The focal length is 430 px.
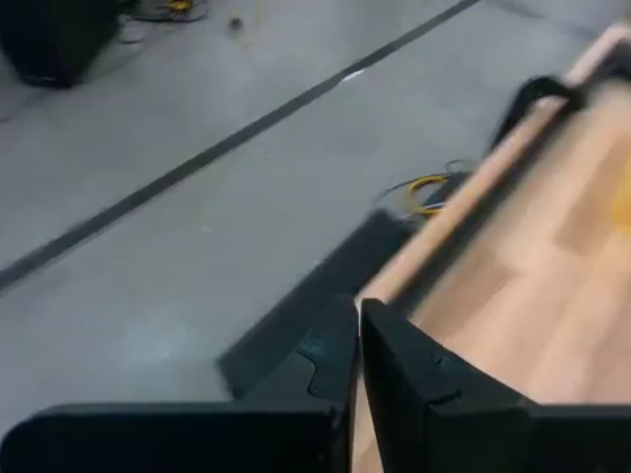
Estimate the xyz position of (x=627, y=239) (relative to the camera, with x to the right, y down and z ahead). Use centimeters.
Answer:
(29.7, 0.3, 39.9)

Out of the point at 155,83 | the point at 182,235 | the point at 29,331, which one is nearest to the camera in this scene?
the point at 29,331

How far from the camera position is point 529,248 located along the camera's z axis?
0.390m

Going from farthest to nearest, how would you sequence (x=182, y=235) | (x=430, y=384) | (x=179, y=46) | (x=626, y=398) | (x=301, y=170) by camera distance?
(x=179, y=46), (x=301, y=170), (x=182, y=235), (x=626, y=398), (x=430, y=384)

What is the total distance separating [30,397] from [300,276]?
803 millimetres

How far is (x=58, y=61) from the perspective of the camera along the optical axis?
1.896 metres

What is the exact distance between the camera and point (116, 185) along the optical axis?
1.604m

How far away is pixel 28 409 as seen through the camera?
1099mm

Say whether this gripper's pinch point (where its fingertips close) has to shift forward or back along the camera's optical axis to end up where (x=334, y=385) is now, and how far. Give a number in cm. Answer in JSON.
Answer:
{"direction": "back", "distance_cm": 4.7}

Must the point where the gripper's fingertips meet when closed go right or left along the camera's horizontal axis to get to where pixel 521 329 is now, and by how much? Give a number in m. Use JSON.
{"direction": "right", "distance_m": 0.154}

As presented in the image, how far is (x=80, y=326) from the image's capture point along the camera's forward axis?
124.7cm

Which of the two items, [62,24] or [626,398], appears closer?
[626,398]

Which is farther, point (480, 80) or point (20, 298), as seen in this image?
point (480, 80)

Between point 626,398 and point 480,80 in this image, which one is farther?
point 480,80

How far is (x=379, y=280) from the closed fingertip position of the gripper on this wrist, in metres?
0.257

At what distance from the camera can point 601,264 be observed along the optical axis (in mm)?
380

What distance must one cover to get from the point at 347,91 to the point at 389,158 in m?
0.494

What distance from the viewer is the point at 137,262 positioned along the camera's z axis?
1390 millimetres

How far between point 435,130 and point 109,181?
1344mm

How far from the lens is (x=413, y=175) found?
1.670 metres

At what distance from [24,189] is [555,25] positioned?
286.9 cm

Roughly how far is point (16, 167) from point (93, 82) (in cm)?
60.3

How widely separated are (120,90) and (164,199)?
78.2 cm

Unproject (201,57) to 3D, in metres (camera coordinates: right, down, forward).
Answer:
(-0.582, -0.918, 2.188)

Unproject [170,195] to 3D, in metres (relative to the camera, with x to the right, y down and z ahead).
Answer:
(-0.535, -0.152, 1.577)

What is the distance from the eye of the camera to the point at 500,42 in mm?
2346

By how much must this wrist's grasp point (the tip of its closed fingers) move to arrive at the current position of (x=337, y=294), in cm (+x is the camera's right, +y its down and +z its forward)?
(2.6, 8.1, 62.4)
